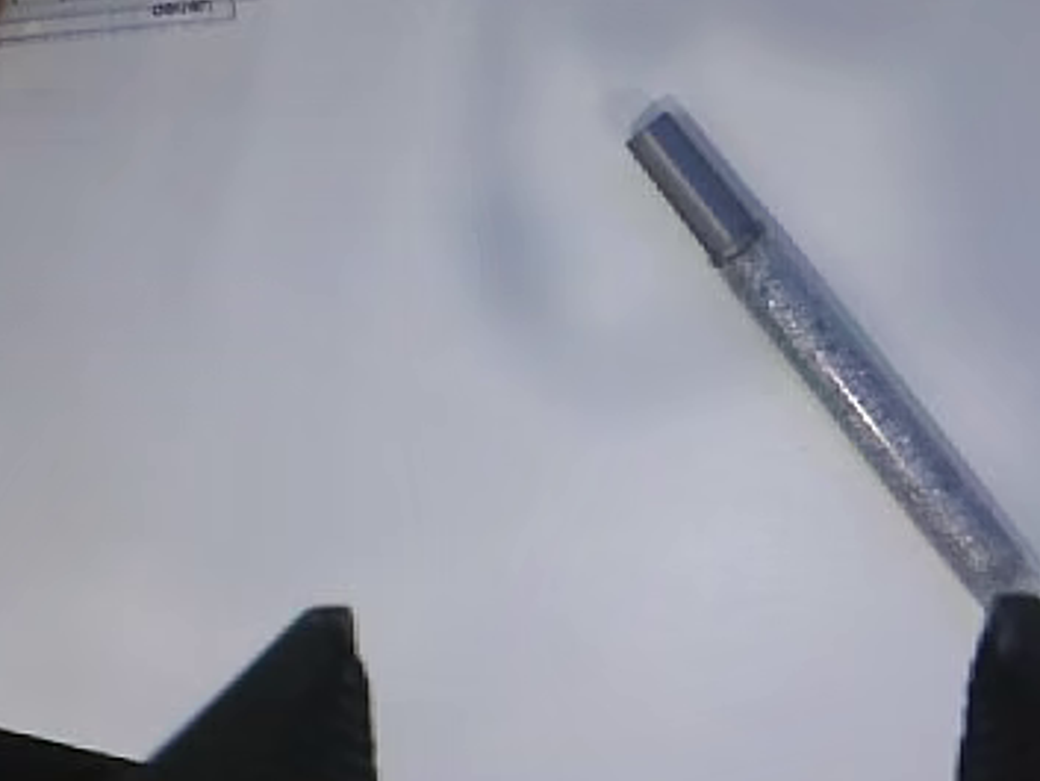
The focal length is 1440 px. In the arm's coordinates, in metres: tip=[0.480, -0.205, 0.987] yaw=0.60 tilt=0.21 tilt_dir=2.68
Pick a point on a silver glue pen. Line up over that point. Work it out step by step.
Silver glue pen: pixel (767, 269)
Going straight down, the gripper lands at: (733, 251)
Gap right in the image ~ 0.007 m
Gap up in the image ~ -0.004 m
Image right, in the arm's axes = (cos(yaw), sin(yaw)) = (cos(0.60), sin(0.60)) = (0.825, 0.565)
Image up, in the arm's axes = (-sin(yaw), cos(yaw)) = (-0.565, 0.825)
Move = gap right * image right + gap up * image up = 0.007 * (0.825, 0.565) + (-0.004) * (-0.565, 0.825) = (0.008, 0.001) m
Target = tip + move = (0.480, -0.205) + (0.008, 0.001) = (0.488, -0.204) m
Distance to move = sqrt(0.008**2 + 0.001**2) = 0.008 m
Lined up already (within 0.02 m)? 0.008 < 0.02, so yes
